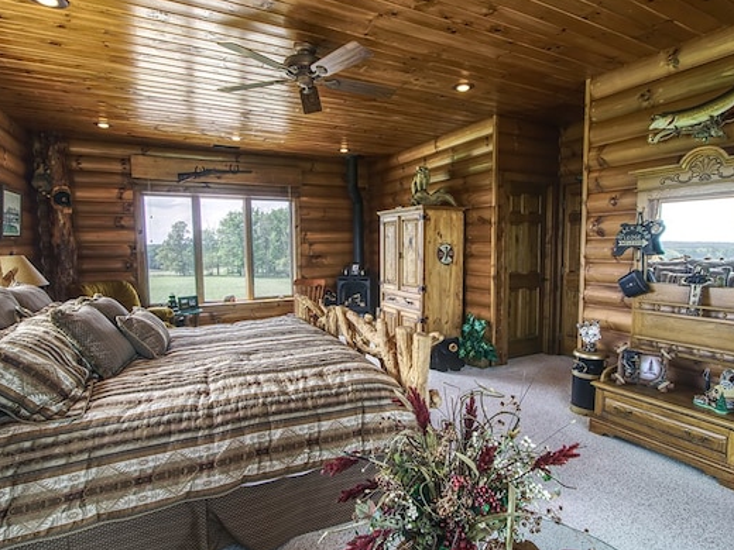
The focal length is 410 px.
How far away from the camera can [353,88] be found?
2951 millimetres

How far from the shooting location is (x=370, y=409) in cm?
205

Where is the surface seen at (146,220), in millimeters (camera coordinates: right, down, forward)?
(-3122, -767, 5831)

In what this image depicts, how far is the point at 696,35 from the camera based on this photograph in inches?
107

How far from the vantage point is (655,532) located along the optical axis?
2.00 m

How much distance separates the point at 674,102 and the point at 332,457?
11.0 ft

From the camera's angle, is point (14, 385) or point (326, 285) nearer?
point (14, 385)

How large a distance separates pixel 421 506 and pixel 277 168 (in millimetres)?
6086

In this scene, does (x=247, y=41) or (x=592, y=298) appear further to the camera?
(x=592, y=298)

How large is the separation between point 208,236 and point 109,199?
4.34 feet

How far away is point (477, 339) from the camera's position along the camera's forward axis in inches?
188

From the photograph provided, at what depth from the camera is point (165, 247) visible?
596 cm

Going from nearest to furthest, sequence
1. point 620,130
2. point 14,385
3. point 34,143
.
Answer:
point 14,385 → point 620,130 → point 34,143

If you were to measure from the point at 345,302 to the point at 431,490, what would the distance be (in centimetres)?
553

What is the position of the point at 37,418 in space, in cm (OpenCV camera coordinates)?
(-135, 59, 169)

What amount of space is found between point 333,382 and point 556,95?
3.52m

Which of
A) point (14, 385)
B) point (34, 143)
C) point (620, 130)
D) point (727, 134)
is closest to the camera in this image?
point (14, 385)

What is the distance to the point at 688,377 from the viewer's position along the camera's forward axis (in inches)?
114

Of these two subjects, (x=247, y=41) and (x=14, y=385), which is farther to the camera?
(x=247, y=41)

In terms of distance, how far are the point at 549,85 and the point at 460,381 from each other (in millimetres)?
3010

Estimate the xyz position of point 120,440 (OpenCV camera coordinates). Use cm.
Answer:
(-101, 68, 168)

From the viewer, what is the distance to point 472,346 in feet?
15.7

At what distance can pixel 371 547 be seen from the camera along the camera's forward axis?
92 centimetres
